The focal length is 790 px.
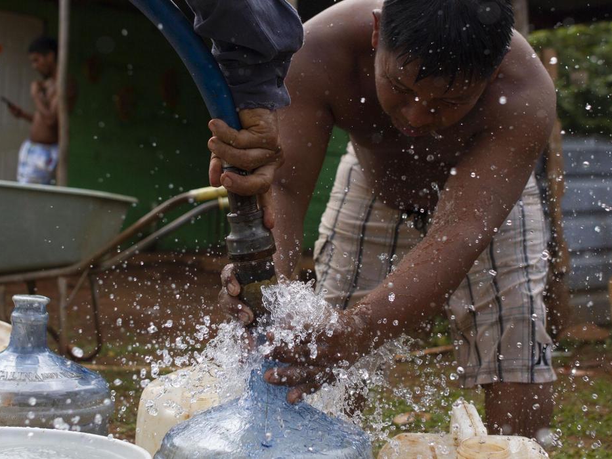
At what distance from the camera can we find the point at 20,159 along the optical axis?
7.52 metres

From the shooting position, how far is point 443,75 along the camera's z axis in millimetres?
1888

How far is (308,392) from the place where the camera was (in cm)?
153

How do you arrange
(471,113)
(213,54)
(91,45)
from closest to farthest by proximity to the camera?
(213,54) → (471,113) → (91,45)

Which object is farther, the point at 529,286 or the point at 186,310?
the point at 186,310

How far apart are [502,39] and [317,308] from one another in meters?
0.87

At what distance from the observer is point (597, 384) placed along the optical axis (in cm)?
546

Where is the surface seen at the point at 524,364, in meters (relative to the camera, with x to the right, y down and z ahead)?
(0.70, 0.43, 2.55)

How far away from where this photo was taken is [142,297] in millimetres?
7994

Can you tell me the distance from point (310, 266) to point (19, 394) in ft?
18.4

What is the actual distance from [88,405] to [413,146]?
1.32 m

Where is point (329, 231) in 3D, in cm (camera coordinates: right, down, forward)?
(9, 1, 306)

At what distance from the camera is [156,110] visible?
996 cm

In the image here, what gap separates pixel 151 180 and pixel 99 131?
0.93m

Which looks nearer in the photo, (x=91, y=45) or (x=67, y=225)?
(x=67, y=225)

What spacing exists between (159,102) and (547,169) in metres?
5.56

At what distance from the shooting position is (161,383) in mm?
1995

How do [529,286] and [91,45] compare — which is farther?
[91,45]

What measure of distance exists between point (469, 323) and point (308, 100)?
991mm

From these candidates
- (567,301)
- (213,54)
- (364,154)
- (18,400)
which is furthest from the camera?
(567,301)

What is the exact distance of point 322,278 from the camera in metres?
3.04

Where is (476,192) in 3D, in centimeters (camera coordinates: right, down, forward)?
(45, -10, 210)

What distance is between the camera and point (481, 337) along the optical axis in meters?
2.68
